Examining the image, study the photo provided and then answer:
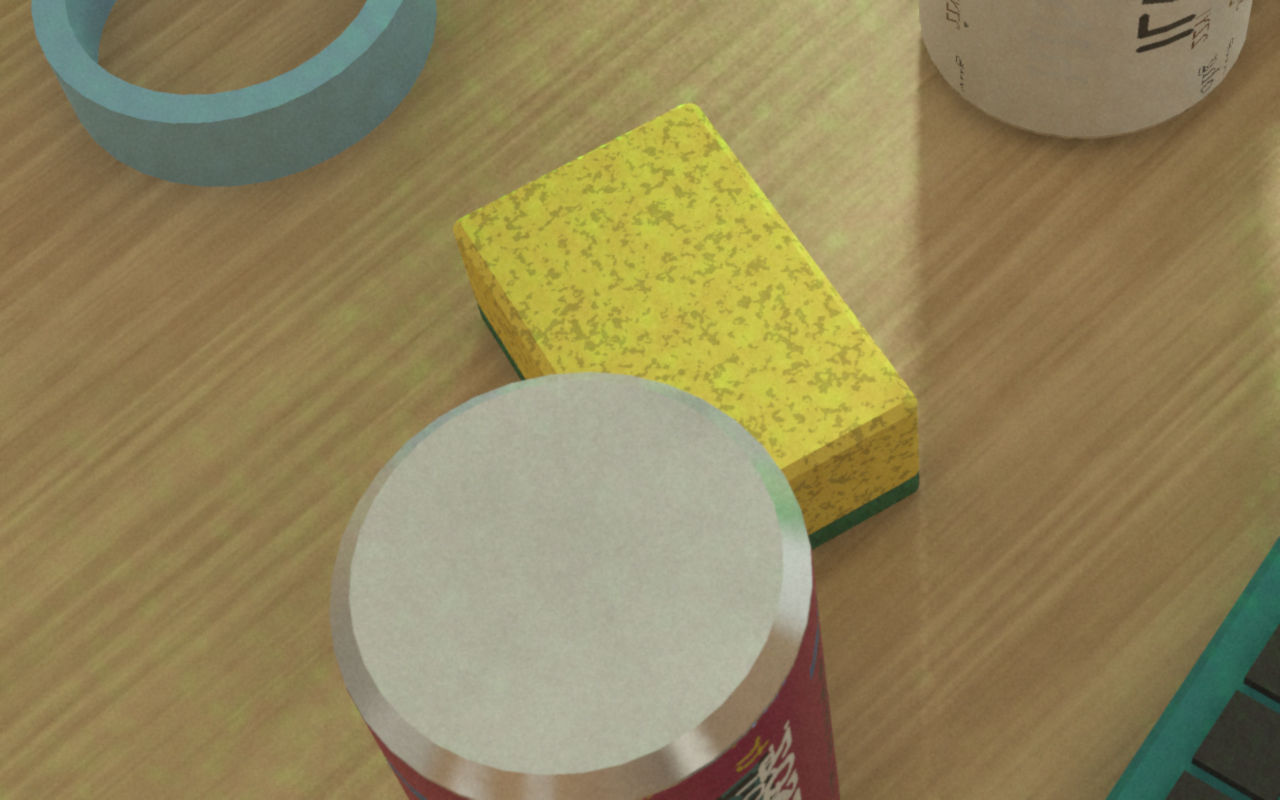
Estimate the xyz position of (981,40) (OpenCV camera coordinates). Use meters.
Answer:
(0.073, -0.077, 0.485)

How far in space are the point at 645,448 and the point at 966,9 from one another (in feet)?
0.573

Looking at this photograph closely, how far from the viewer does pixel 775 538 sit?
1.110ft

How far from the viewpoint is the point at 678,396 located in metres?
0.355

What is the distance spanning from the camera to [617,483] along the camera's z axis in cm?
34.6

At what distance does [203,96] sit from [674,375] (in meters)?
0.139

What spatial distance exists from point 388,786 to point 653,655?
0.427 ft

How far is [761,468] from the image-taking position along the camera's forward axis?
0.346 meters

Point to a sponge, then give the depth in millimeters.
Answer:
(697, 309), 451 millimeters

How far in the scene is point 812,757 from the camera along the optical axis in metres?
0.368

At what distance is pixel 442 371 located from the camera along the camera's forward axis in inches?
19.39

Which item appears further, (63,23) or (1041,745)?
(63,23)

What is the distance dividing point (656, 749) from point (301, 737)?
14.7 cm

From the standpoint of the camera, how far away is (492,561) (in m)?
0.342

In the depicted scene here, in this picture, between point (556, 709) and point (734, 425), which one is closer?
point (556, 709)

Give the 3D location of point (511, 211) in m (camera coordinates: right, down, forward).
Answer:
(-0.027, -0.039, 0.468)

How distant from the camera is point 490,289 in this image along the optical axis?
461 mm

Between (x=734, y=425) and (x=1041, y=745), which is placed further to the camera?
(x=1041, y=745)
